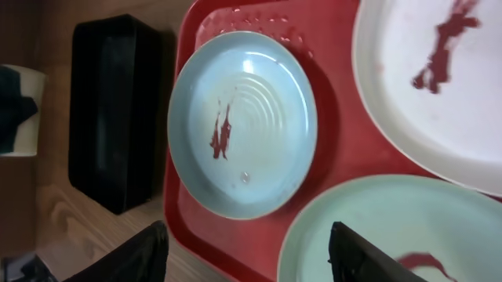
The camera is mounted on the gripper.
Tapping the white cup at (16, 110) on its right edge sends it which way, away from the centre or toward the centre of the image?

away from the centre

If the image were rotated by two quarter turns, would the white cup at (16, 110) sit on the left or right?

right

